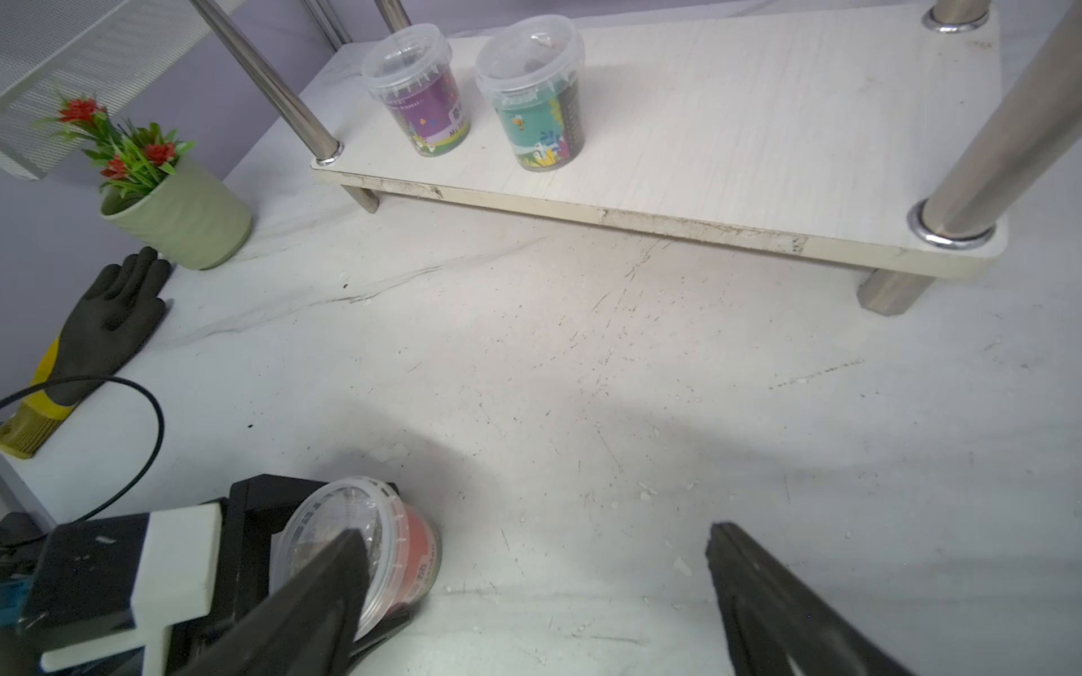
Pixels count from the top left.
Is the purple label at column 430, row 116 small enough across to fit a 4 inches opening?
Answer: Yes
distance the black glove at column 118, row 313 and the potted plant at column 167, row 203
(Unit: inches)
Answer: 5.9 inches
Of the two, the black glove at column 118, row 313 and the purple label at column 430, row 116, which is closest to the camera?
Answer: The purple label
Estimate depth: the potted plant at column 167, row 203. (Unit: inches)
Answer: 15.3 inches
